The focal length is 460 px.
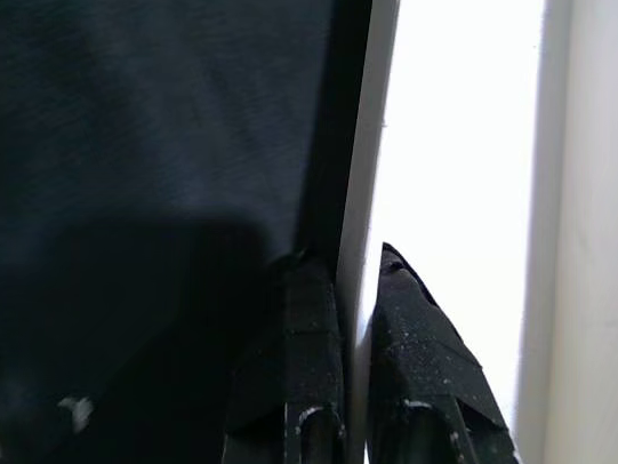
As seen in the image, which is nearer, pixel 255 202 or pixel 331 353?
pixel 331 353

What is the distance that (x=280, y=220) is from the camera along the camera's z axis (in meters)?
0.106

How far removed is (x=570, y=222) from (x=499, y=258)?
3.1cm

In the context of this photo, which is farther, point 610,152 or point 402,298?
point 610,152

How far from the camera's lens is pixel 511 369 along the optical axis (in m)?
0.147

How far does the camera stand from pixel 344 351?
0.074 metres

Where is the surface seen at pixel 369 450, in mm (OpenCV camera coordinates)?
(9, 33, 72)

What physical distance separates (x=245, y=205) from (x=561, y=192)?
11.3cm

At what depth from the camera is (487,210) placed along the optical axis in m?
0.145

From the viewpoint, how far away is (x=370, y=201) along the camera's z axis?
0.073 meters

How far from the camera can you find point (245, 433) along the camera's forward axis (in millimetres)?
60

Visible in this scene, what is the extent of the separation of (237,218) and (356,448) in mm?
54

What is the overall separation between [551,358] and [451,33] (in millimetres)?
109

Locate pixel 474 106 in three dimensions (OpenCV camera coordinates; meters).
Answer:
(0.052, -0.039, 0.145)

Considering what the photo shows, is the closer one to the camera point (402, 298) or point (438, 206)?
point (402, 298)

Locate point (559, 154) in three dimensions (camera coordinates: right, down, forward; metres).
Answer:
(0.085, -0.026, 0.158)

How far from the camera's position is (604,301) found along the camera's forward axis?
0.485 feet

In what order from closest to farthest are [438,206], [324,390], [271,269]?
[324,390] < [271,269] < [438,206]

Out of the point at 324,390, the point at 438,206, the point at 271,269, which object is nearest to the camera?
the point at 324,390

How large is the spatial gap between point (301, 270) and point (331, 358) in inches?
0.71

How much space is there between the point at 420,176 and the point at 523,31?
0.070 m

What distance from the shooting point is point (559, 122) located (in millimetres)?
159

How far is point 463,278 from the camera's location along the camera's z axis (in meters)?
0.139
